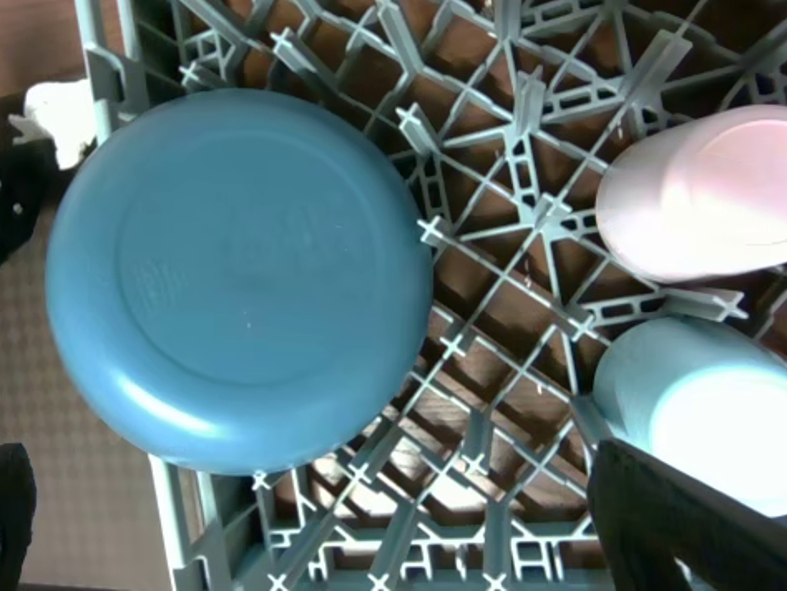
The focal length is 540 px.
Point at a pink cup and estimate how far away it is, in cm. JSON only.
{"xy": [724, 195], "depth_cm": 19.0}
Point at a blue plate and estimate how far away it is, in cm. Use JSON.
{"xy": [241, 258], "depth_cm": 24.4}
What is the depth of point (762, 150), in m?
0.186
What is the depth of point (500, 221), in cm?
30.9
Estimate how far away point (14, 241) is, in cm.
35.5
